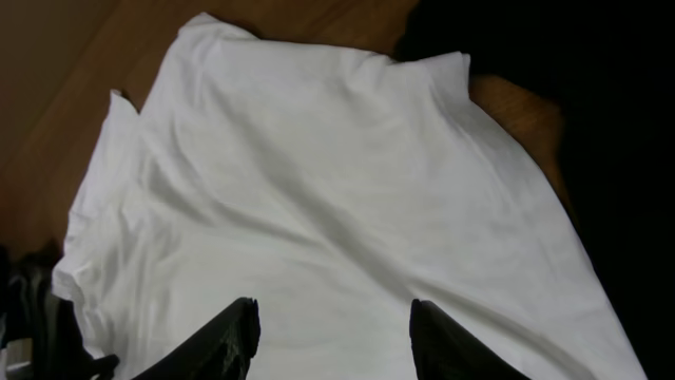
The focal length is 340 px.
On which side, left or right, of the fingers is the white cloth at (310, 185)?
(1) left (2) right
(1)
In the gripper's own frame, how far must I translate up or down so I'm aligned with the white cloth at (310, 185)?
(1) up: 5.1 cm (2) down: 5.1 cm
(2)
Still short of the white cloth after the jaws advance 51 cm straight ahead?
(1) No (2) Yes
(1)
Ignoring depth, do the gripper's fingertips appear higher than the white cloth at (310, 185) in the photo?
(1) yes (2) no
(2)
